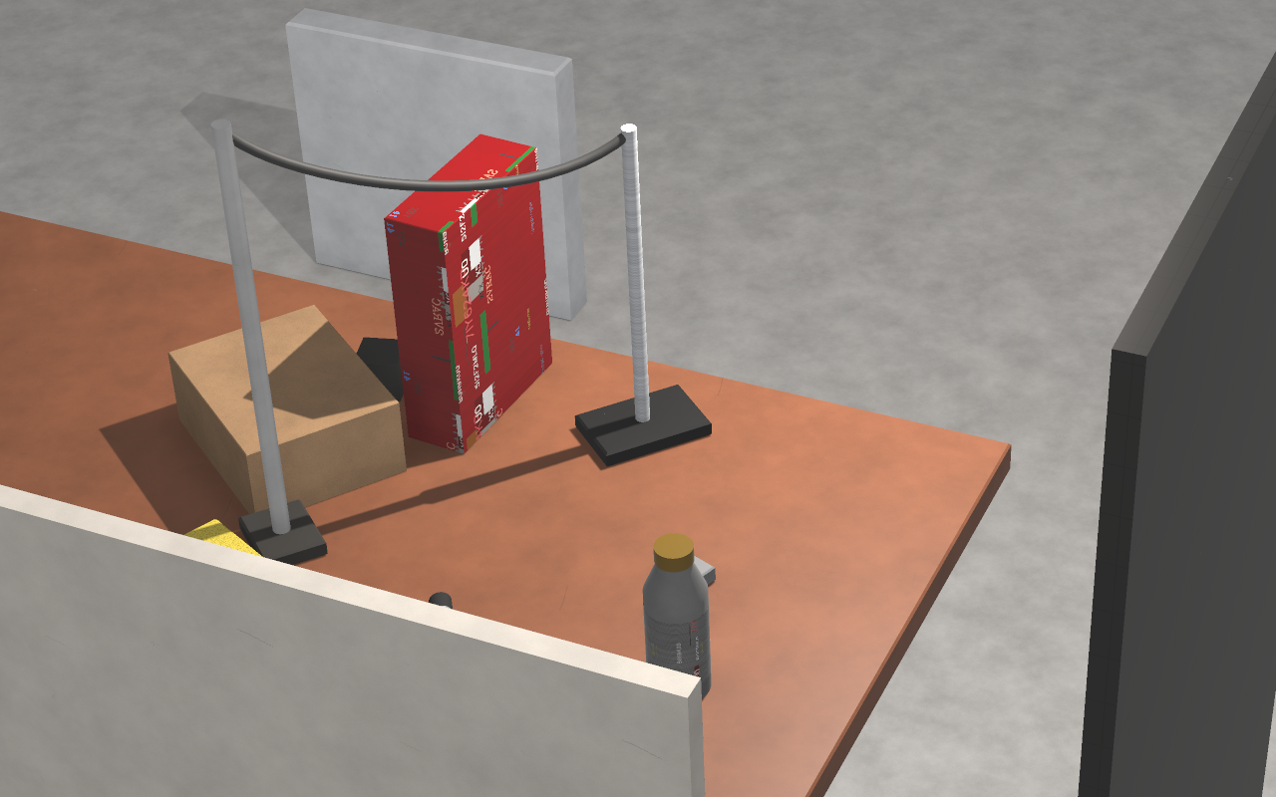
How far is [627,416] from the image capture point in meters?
2.322

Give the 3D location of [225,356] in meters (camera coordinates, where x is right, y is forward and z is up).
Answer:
(-0.357, 2.319, 0.037)

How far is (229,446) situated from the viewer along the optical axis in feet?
7.349

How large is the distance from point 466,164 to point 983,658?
131.0 centimetres

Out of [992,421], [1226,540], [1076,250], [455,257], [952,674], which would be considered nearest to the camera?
[1226,540]

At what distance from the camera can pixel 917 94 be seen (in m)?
4.485

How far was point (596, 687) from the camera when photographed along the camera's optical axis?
65.27 inches

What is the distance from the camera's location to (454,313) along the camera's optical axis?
7.322 ft

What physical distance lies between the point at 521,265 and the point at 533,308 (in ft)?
0.180

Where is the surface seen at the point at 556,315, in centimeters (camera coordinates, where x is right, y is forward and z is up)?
(-12.1, 397.3, 12.3)

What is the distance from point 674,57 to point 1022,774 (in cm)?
183.9

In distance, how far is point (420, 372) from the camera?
2.283 metres

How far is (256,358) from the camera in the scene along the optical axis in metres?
2.105

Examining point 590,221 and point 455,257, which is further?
point 590,221

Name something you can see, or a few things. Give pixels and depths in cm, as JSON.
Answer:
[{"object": "box", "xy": [470, 295], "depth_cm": 224.8}]

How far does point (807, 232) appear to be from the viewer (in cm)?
414.5

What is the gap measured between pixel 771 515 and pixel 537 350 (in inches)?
11.50

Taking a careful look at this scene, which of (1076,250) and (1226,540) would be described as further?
(1076,250)
